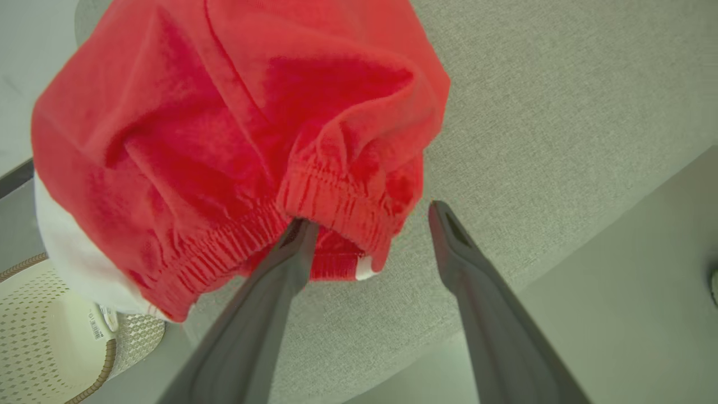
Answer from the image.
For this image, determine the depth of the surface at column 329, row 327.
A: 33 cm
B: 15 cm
B
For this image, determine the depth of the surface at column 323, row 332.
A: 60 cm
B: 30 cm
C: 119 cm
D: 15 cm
D
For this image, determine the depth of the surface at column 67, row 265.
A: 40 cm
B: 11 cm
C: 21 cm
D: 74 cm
B
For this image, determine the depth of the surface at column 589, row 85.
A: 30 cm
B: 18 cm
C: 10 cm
B
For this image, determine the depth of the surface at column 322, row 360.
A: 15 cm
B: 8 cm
A
